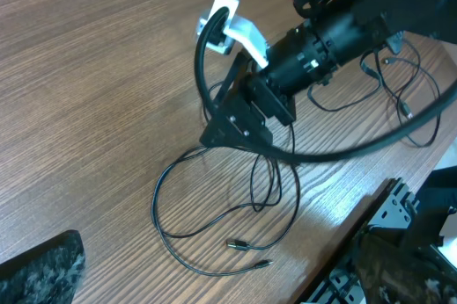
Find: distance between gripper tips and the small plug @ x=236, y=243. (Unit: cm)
33.0 cm
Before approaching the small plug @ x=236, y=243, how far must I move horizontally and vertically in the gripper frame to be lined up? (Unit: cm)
1.7 cm right, 23.2 cm down
